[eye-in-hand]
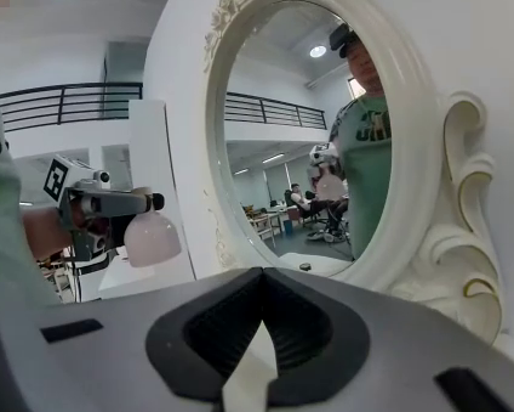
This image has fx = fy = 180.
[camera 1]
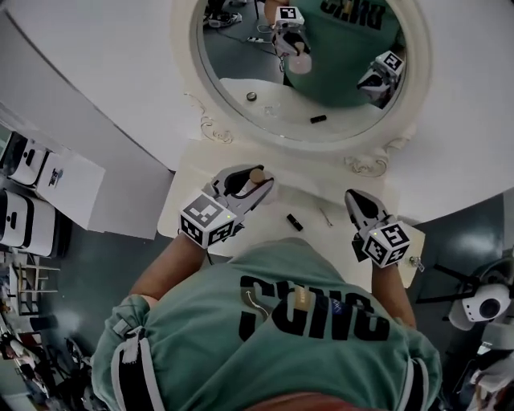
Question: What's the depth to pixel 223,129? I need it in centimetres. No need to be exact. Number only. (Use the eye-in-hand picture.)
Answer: 52

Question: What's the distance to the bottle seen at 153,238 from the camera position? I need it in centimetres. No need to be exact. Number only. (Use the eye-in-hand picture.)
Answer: 23

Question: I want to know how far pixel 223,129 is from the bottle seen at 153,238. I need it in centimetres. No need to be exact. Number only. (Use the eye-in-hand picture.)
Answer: 41

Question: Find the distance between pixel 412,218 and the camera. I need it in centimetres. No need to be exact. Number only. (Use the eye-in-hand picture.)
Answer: 16

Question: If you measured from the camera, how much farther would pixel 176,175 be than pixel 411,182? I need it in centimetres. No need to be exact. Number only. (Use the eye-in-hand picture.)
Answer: 98

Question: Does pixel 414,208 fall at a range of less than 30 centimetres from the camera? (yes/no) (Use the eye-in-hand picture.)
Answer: Yes.

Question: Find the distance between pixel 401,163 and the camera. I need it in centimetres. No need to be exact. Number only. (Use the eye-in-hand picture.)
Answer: 16

